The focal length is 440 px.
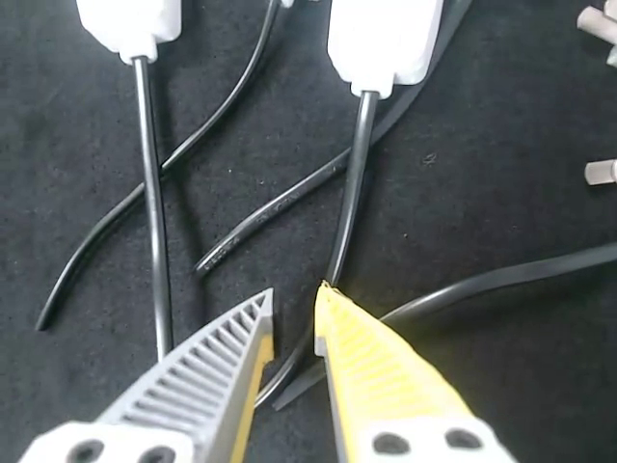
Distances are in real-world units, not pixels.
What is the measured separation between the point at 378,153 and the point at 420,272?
4.0 centimetres

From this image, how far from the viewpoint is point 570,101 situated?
0.134 m

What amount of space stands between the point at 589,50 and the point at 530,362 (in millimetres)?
97

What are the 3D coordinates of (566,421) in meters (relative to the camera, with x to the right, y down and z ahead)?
(0.077, 0.056, 0.126)

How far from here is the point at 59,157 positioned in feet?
0.509

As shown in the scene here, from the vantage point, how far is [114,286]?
0.484 feet

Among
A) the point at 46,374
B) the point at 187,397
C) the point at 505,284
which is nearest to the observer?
the point at 187,397

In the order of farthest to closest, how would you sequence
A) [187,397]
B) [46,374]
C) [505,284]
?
[46,374] > [505,284] > [187,397]

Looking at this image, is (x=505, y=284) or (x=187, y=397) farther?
(x=505, y=284)

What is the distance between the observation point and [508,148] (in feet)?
0.444

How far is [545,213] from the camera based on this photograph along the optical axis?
132 mm

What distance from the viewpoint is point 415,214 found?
0.449 feet

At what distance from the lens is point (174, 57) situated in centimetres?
15.3

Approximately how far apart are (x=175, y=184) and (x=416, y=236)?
0.265ft

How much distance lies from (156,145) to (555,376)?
144 mm

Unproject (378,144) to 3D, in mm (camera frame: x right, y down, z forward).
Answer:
(25, -26, 140)

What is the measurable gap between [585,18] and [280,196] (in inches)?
4.17

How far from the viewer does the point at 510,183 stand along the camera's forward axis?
13.4 centimetres

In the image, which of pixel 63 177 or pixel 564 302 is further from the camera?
pixel 63 177

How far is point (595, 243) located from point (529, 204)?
0.84 inches

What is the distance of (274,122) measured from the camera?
0.146 m

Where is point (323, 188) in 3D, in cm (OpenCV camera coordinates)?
(0.8, -1.2, 14.2)

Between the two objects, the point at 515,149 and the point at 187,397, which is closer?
the point at 187,397
